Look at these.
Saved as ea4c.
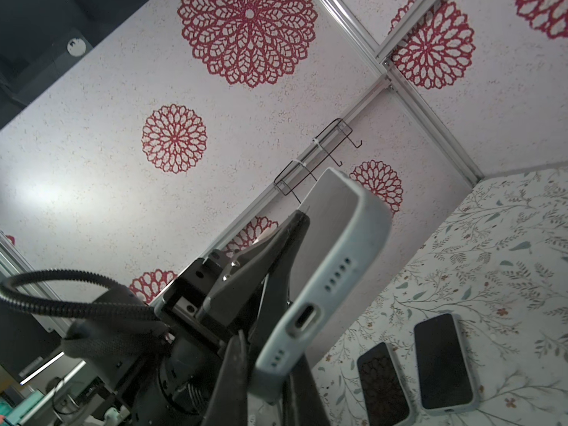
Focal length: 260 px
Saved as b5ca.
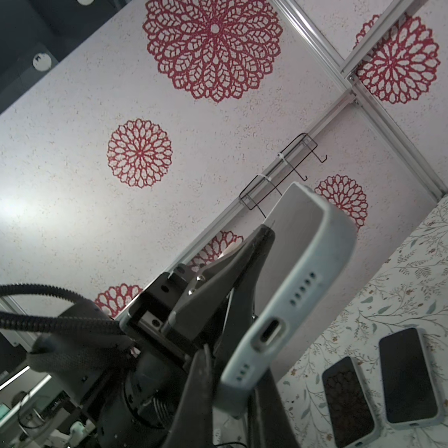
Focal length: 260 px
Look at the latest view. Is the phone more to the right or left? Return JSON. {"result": "right"}
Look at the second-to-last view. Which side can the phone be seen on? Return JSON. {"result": "right"}
